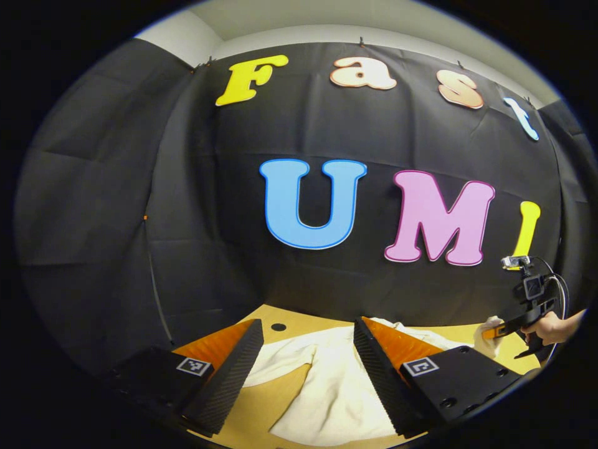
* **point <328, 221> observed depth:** 59.9 cm
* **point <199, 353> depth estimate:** 7.8 cm
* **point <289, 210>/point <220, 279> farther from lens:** point <220, 279>
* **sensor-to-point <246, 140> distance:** 62.9 cm
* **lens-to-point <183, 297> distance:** 68.1 cm
